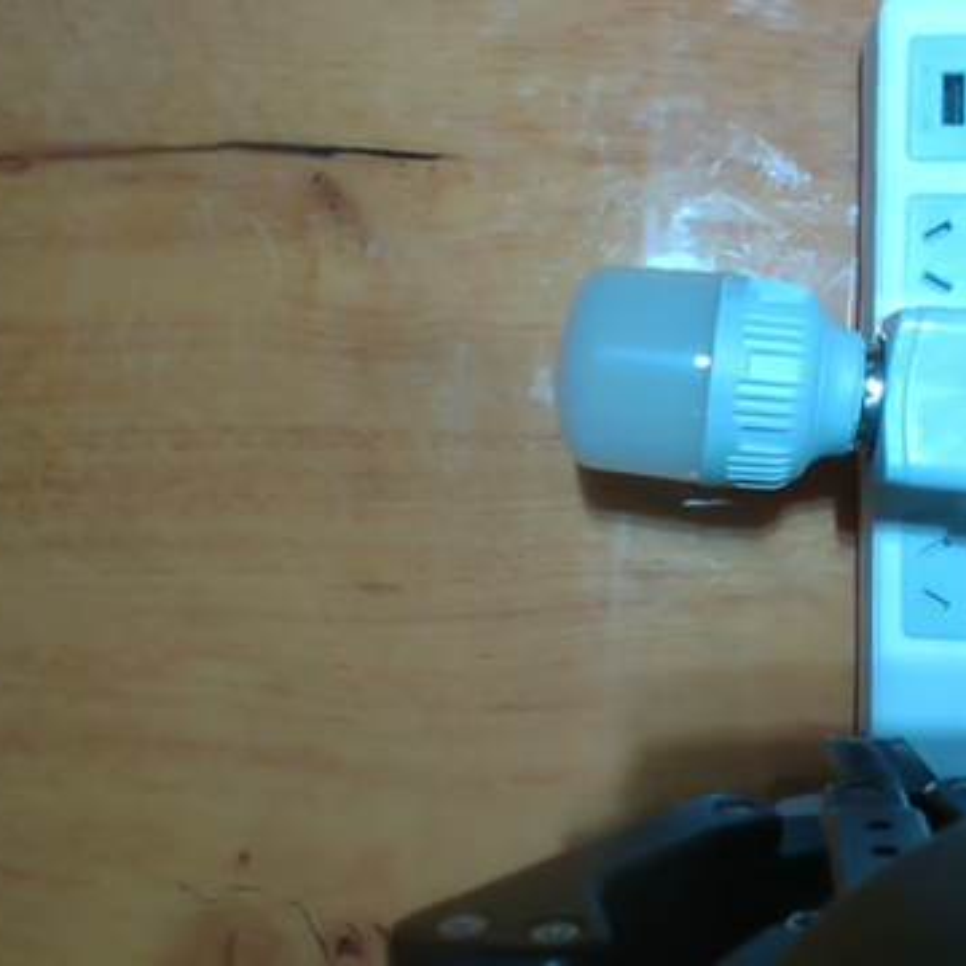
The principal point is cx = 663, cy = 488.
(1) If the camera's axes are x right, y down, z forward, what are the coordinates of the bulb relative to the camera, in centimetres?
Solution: (1.0, -2.6, 26.2)
